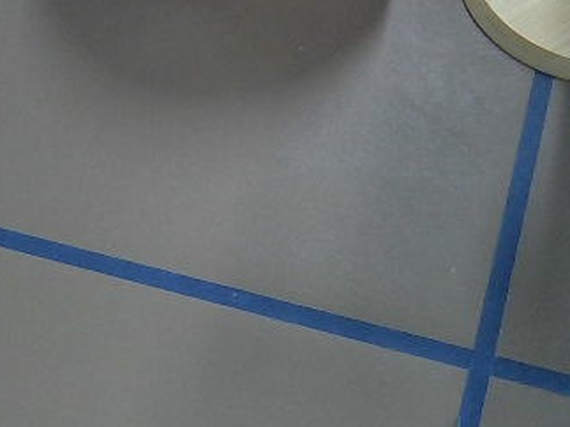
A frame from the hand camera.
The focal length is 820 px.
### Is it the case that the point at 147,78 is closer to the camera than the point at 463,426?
No

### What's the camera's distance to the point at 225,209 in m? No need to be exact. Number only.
0.43

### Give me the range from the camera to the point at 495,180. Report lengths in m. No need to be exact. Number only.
0.43

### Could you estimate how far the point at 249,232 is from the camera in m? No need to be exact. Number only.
0.42

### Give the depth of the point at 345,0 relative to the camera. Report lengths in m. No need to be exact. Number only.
0.47

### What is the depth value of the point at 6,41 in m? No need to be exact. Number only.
0.47

